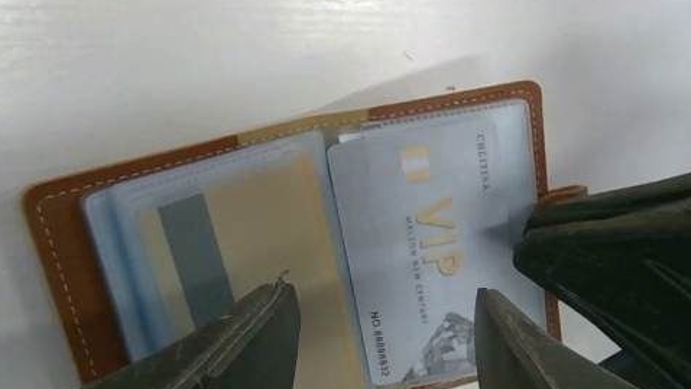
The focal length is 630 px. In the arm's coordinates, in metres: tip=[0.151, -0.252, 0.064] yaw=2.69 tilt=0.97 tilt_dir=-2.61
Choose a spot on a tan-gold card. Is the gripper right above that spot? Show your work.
Tan-gold card: at (245, 243)
Going straight down, the gripper lands at: (288, 267)
Offset right in the image ≈ -0.014 m
Offset up in the image ≈ 0.008 m
Image right, in the arm's axes = (cos(yaw), sin(yaw)) = (cos(2.69), sin(2.69)) = (-0.900, 0.436)
Image up, in the arm's axes = (-sin(yaw), cos(yaw)) = (-0.436, -0.900)
Move = offset right × image right + offset up × image up = -0.014 × (-0.900, 0.436) + 0.008 × (-0.436, -0.900) = (0.009, -0.013) m
Goal = tip + move = (0.151, -0.252) + (0.009, -0.013) = (0.160, -0.265) m
Length of the move = √(0.009² + (-0.013)²) = 0.016 m
Lined up (within 0.02 m)? 0.016 < 0.02, so yes
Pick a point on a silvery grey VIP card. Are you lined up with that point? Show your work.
Silvery grey VIP card: at (428, 236)
Going straight down, the gripper lands at: (288, 267)
Offset right in the image ≈ 0.044 m
Offset up in the image ≈ 0.007 m
Image right, in the arm's axes = (cos(yaw), sin(yaw)) = (cos(2.69), sin(2.69)) = (-0.900, 0.436)
Image up, in the arm's axes = (-sin(yaw), cos(yaw)) = (-0.436, -0.900)
Move = offset right × image right + offset up × image up = 0.044 × (-0.900, 0.436) + 0.007 × (-0.436, -0.900) = (-0.043, 0.013) m
Goal = tip + move = (0.151, -0.252) + (-0.043, 0.013) = (0.108, -0.239) m
Length of the move = √((-0.043)² + 0.013²) = 0.045 m
Lined up (within 0.02 m)? 0.045 ≥ 0.02, so no
